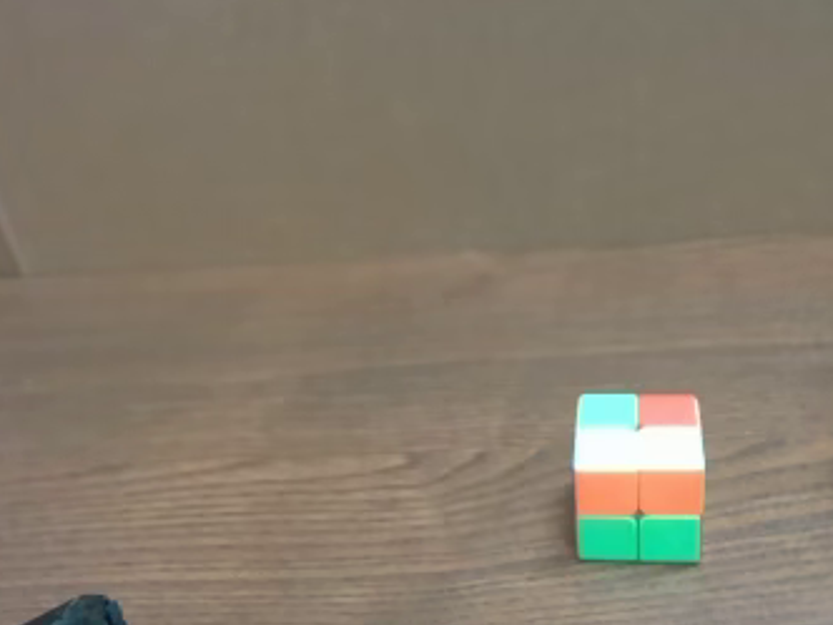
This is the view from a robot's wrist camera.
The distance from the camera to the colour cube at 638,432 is 0.321 m.
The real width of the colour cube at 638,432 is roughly 0.048 m.
